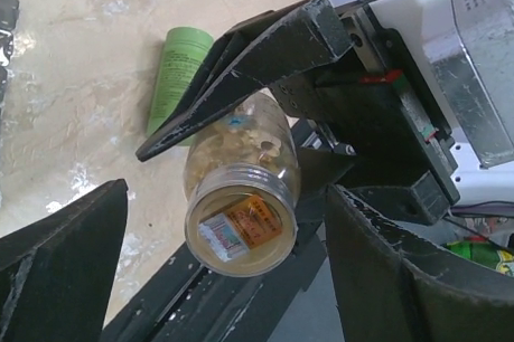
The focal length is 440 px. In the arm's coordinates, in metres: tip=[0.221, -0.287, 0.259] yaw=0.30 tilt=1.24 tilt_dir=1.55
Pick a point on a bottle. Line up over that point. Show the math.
Bottle: at (242, 173)
Spot straight below the gripper: (222, 190)
Offset right in the picture ~ 0.008 m
Offset up in the picture ~ 0.007 m
Picture right, in the arm's axes = (cos(yaw), sin(yaw)) = (cos(0.30), sin(0.30)) = (0.955, 0.296)
Picture up, in the arm's axes = (-sin(yaw), cos(yaw)) = (-0.296, 0.955)
Move = offset right * picture right + offset up * picture up = 0.008 * (0.955, 0.296) + 0.007 * (-0.296, 0.955) = (0.006, 0.009) m
New position = tip + move = (0.221, -0.287) + (0.006, 0.009) = (0.227, -0.278) m
Distance to move = sqrt(0.006**2 + 0.009**2) = 0.011 m
Lined up to begin with (within 0.02 m)? 0.011 < 0.02, so yes
